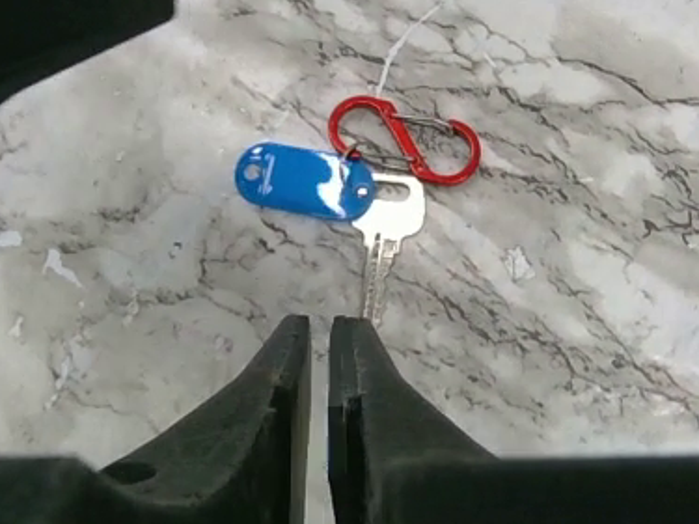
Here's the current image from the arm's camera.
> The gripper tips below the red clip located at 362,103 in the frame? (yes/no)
yes
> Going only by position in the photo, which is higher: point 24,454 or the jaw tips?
the jaw tips
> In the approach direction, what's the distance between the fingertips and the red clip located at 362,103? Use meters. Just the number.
0.109
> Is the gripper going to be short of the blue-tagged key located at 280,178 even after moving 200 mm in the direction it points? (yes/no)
no
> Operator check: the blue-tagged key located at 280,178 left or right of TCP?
left
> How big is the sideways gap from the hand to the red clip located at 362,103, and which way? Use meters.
right by 0.011
